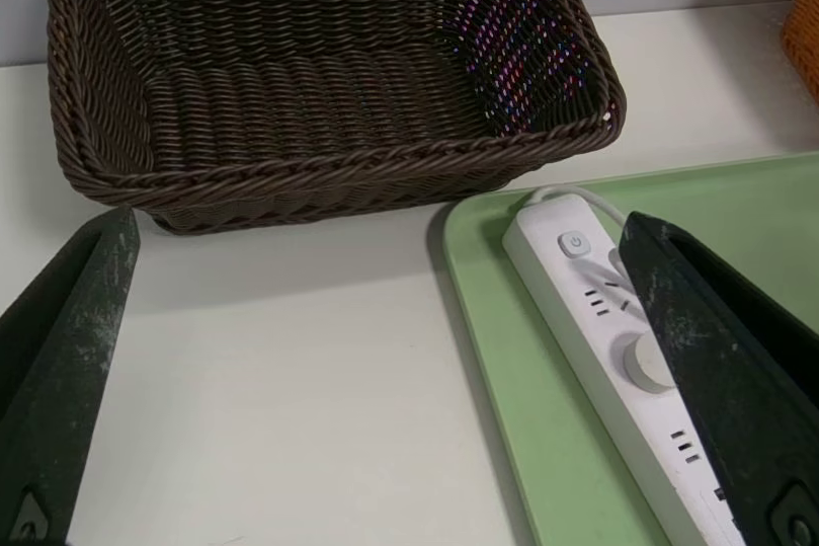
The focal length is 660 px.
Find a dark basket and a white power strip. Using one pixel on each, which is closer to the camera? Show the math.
Dark basket: at (326, 60), depth ≈ 47.5 cm
White power strip: at (560, 247), depth ≈ 37.9 cm
Compare the depths: 37.9 < 47.5
Closer: white power strip
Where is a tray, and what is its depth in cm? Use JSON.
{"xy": [771, 210], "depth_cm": 44.1}
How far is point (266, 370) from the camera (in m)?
0.366
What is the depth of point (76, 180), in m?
0.303
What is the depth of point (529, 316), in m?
0.389
